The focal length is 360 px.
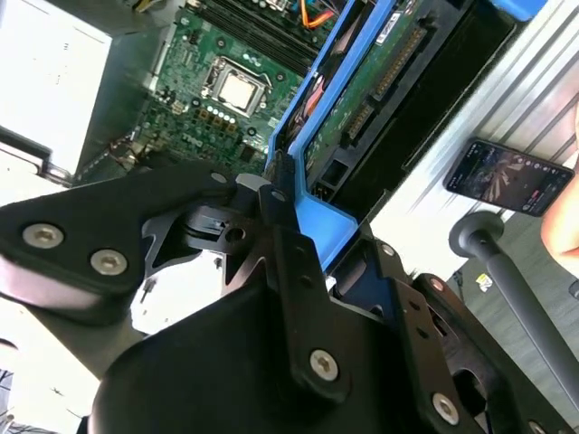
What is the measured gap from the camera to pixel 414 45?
0.111 m

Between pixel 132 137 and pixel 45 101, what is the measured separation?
0.154m

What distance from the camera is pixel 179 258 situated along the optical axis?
10.3 centimetres

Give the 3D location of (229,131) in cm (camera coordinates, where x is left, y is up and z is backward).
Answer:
(7.3, 10.2, -44.0)

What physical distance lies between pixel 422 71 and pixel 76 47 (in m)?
0.270

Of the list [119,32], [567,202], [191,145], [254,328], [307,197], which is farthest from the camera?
[567,202]

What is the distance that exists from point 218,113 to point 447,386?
1.343ft

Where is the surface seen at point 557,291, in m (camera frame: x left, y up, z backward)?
(-1.321, -0.377, -1.738)

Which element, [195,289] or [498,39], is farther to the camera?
[195,289]

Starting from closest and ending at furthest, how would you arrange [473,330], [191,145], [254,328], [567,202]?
[254,328] < [473,330] < [191,145] < [567,202]

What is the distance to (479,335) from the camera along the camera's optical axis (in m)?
0.101

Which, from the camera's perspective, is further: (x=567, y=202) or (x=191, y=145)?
(x=567, y=202)

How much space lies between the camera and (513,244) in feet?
5.214

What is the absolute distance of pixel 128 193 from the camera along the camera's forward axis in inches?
3.33

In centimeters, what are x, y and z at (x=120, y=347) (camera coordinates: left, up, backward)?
(3.0, -2.4, -6.4)

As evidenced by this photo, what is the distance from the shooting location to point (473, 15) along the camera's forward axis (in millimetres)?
104

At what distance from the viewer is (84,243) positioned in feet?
0.222

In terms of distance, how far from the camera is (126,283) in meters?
0.065

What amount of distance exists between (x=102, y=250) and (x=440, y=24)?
11.1 cm

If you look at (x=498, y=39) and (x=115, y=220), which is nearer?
(x=115, y=220)

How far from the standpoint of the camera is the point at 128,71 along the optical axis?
1.112 ft

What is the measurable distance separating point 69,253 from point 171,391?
0.031 meters

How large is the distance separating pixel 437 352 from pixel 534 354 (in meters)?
2.441
